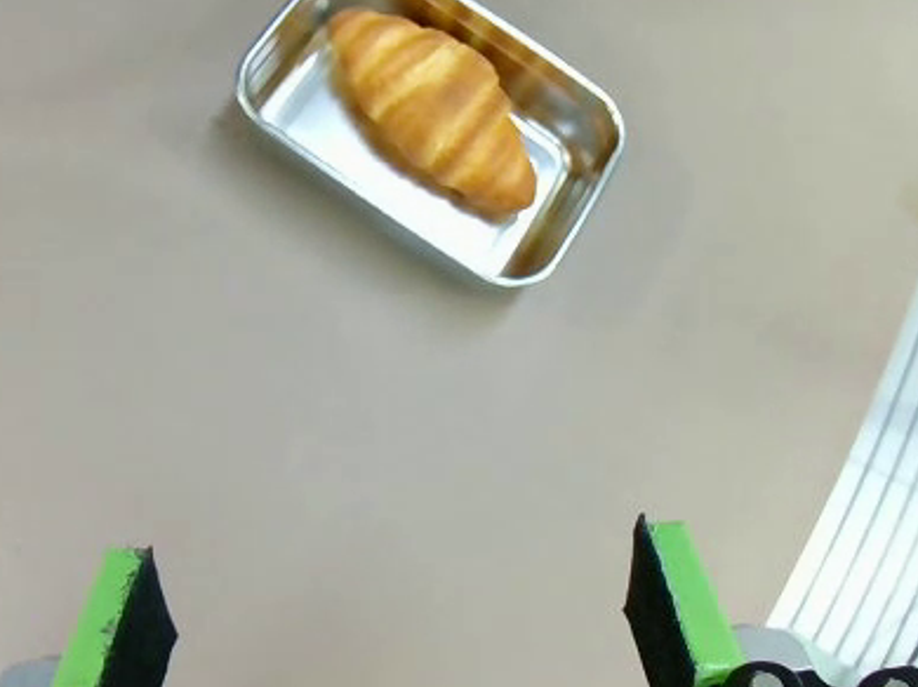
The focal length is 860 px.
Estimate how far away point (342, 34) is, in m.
0.452
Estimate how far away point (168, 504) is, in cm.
41.4
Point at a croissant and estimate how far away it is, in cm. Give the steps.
Position in the image: (431, 107)
Edge pixels: (327, 46), (530, 165)
Size in the image = sqrt((530 - 327)^2 + (165 - 46)^2) = 235 px
Physical size: about 12.9 cm
Depth = focal length * physical size / size in the image = 860 * 12.9 / 235 = 47.2 cm
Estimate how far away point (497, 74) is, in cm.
46.5
